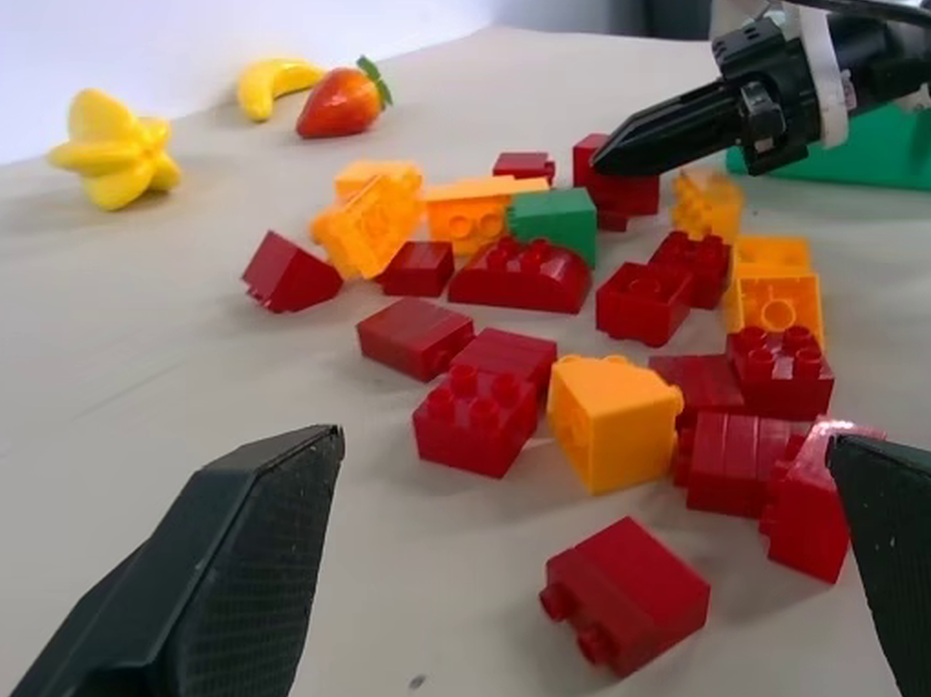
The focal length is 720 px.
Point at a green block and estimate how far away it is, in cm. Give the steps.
Pixel: (554, 219)
Edge pixels: (508, 228), (597, 228)
Apparent size = 597 − 508 = 89 px
True size ≈ 4.1 cm
Depth = focal length × true size ÷ apparent size = 720 × 4.1 ÷ 89 = 33.2 cm
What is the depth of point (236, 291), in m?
0.341
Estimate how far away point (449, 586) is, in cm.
18.7
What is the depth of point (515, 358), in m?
0.243
